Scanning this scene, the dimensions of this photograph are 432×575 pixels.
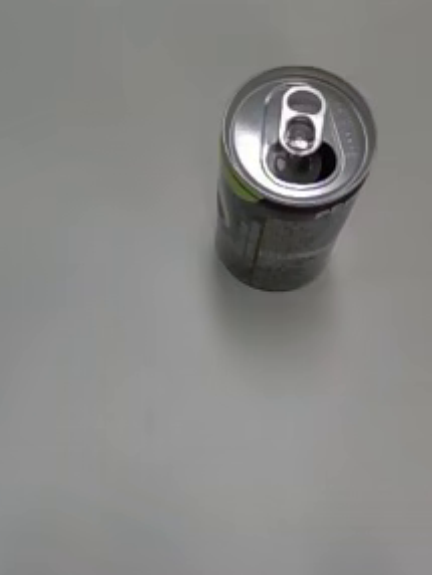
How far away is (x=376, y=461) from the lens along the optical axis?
1.046 ft

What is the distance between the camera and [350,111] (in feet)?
0.84

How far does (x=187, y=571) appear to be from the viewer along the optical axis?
0.30m

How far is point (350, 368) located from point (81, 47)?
0.631 ft

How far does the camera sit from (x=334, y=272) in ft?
1.12

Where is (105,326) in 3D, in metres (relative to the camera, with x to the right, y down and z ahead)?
(-0.045, 0.015, 0.328)

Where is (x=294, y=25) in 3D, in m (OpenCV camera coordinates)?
(0.038, -0.129, 0.379)

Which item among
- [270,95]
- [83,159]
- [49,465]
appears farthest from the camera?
[83,159]

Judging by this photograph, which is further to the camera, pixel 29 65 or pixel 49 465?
pixel 29 65

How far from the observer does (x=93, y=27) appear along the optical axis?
1.219 feet

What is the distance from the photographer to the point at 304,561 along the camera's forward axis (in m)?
0.30

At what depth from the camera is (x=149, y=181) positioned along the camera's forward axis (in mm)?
349

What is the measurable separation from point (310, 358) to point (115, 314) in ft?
0.27

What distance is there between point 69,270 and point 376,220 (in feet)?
0.45

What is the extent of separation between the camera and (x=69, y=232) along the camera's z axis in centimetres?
34.0

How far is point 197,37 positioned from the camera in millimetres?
374

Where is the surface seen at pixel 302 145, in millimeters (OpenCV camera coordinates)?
(28, -46, 253)

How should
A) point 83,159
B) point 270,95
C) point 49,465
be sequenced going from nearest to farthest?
point 270,95, point 49,465, point 83,159

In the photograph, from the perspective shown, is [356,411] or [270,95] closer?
[270,95]

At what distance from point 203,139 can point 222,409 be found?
121 mm

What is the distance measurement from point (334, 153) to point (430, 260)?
114mm

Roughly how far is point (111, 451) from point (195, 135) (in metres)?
0.14
